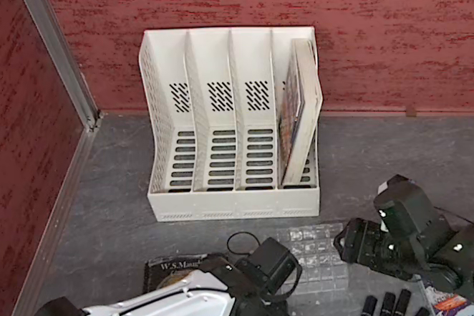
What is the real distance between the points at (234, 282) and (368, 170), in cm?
55.7
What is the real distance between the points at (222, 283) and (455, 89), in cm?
80.0
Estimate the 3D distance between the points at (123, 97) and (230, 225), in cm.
44.9
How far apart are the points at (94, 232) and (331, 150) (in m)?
0.523
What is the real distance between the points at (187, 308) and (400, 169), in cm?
68.2
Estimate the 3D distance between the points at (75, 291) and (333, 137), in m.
0.618
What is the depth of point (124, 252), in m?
1.004
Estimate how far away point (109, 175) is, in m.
1.126
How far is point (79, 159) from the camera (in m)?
1.212
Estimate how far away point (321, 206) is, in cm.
106.0
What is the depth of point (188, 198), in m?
0.986
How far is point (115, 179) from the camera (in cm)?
111.4
